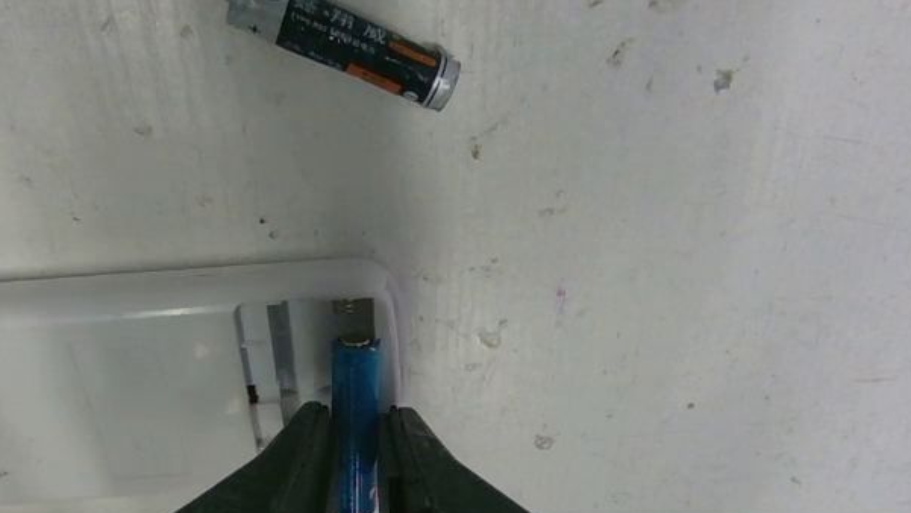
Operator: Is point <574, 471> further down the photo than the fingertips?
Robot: Yes.
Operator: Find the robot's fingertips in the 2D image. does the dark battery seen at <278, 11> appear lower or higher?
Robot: Higher.
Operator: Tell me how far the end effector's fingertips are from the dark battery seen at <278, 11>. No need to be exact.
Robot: 8 cm.
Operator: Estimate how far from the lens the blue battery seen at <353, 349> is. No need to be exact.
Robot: 13 cm.
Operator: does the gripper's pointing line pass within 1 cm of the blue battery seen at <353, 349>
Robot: No.
